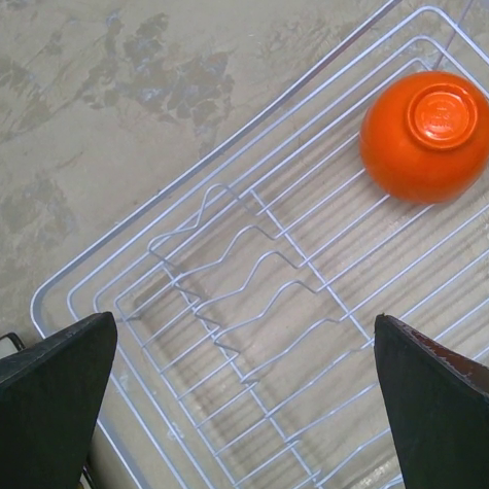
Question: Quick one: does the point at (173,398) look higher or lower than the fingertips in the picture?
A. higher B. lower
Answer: B

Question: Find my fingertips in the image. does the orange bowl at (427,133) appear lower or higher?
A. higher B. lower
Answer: A

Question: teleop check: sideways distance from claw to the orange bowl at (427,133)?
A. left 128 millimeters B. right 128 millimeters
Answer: B

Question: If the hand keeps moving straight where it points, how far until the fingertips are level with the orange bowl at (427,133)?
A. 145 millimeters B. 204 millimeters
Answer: B

